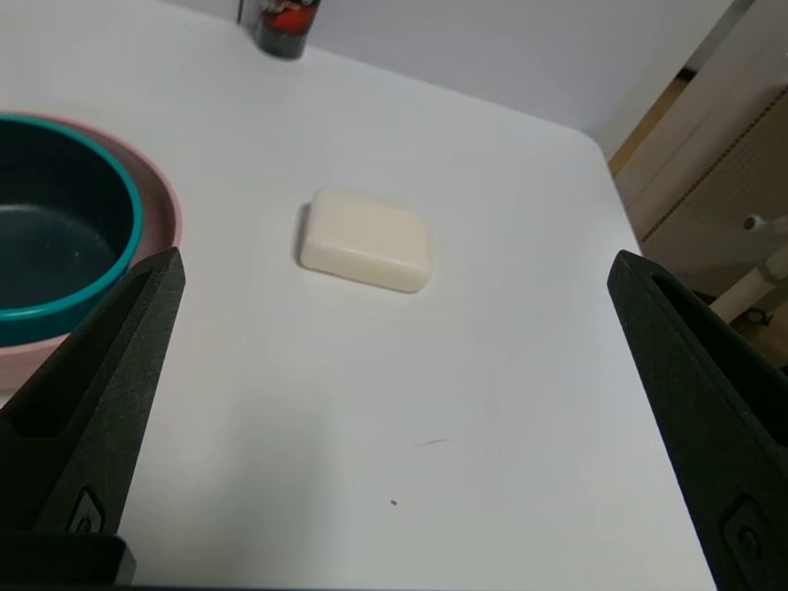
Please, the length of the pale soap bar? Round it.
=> close to 8 centimetres
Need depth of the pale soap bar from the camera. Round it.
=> Close to 36 centimetres.
